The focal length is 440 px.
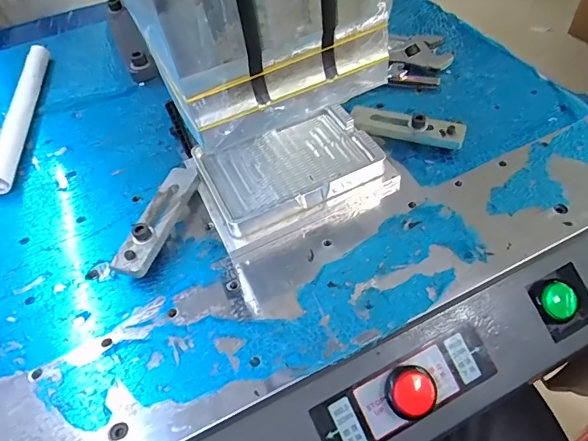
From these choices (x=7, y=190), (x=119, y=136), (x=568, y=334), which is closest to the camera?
(x=568, y=334)

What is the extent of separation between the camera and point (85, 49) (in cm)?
73.4

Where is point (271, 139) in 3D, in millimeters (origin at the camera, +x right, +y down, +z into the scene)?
(-25, -92, 502)

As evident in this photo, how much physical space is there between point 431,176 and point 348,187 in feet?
0.321

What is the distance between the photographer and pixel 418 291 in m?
0.393

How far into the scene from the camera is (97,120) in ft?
2.008

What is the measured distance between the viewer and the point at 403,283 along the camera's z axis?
1.310 feet

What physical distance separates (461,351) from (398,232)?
4.92 inches

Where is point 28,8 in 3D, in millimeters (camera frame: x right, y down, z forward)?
(-554, -444, 960)

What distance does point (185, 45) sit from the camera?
0.283 m

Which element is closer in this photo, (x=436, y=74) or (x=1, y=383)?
(x=1, y=383)

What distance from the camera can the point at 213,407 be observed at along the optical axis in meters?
0.356

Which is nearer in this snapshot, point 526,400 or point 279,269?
point 279,269

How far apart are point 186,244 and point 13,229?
0.201 meters

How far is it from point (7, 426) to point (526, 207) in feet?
1.630

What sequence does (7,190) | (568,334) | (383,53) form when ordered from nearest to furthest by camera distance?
(383,53)
(568,334)
(7,190)

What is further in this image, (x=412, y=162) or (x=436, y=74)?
(x=436, y=74)

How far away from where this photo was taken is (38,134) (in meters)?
0.597

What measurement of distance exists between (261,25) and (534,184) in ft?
1.068

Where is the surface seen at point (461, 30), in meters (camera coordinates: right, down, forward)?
(0.249, -0.281, 0.644)

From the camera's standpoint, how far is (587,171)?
17.66 inches

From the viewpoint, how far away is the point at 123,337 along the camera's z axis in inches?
15.83

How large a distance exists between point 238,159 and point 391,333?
24.7cm
